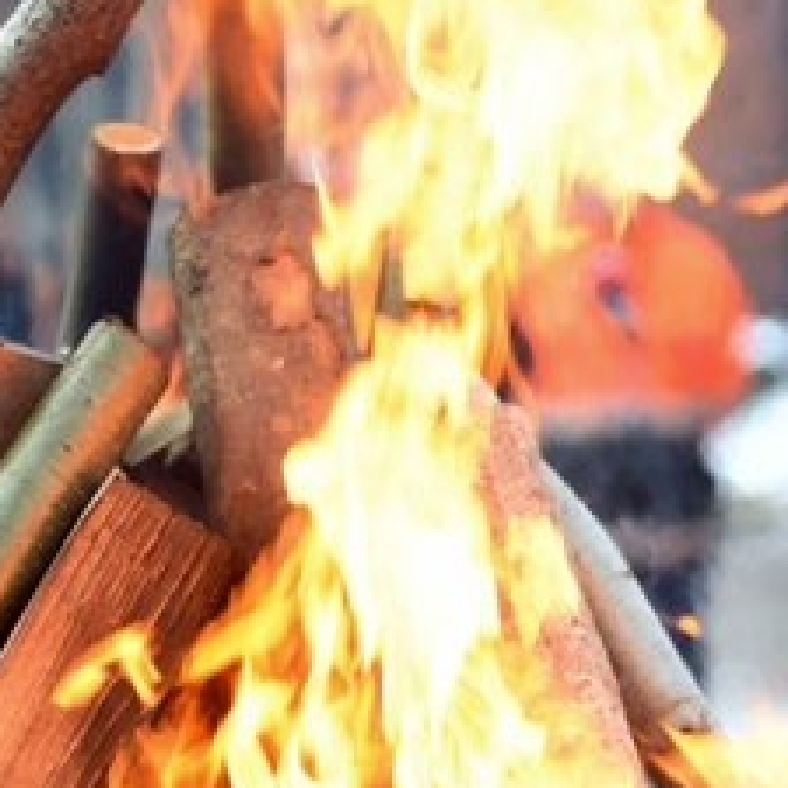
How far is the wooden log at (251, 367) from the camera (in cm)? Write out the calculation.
Edge pixels: (211, 198), (270, 537)
Physical span ≈ 33.9 cm
Span in pixels = sqrt((270 - 211)^2 + (537 - 198)^2) = 344 px
Focal length ≈ 3060 px
Distance from the camera = focal length * physical span / span in pixels = 3060 * 33.9 / 344 = 301.6 cm
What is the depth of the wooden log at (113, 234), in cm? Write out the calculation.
Edge pixels: (107, 120), (75, 346)
Physical span ≈ 25.4 cm
Span in pixels = sqrt((107 - 75)^2 + (346 - 120)^2) = 228 px
Distance from the camera = focal length * physical span / span in pixels = 3060 * 25.4 / 228 = 340.9 cm
